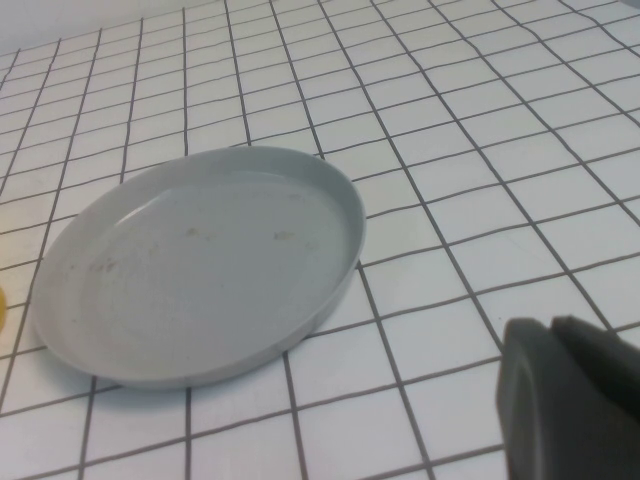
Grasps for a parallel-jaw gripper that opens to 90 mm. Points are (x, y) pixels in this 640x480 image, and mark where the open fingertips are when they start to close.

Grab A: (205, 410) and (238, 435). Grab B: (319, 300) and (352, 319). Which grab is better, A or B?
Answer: B

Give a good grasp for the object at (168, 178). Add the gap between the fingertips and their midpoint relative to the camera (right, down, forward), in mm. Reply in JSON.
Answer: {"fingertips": [[303, 224], [387, 191]], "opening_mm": 56, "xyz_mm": [17, -27, 368]}

